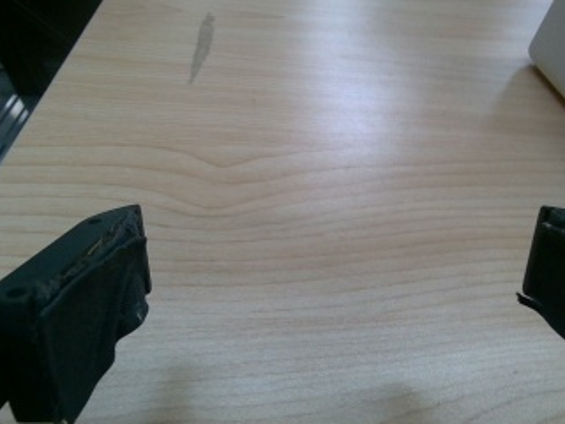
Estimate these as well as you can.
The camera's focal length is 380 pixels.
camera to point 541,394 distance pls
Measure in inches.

approximately 4.5 in

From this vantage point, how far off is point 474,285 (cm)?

approximately 14.0 cm

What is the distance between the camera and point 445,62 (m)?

approximately 0.257 m

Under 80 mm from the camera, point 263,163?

no

